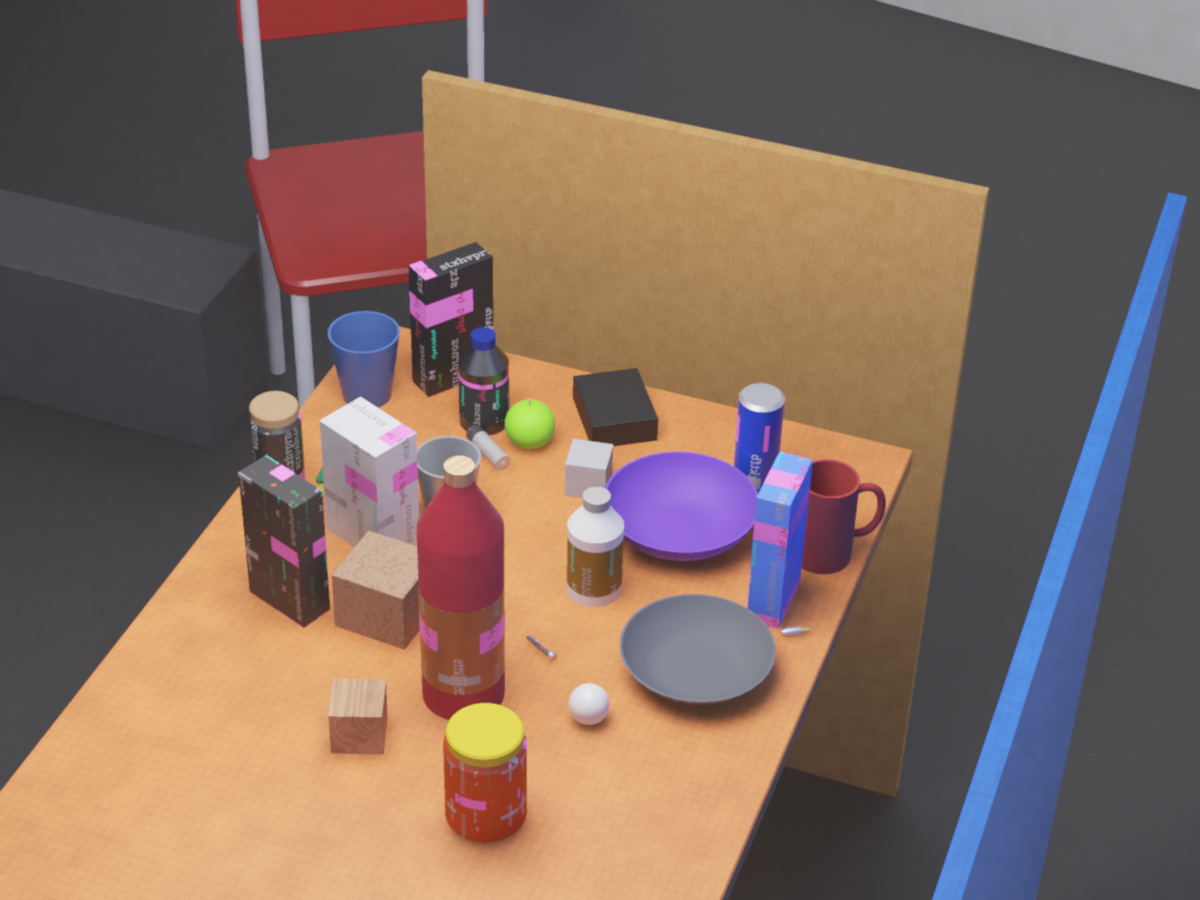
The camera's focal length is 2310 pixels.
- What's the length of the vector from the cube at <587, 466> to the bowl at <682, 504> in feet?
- 0.4 feet.
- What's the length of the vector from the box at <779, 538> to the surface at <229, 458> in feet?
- 5.9 feet.
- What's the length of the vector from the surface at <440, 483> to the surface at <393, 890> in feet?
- 1.7 feet.
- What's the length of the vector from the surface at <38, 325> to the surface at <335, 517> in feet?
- 5.2 feet.
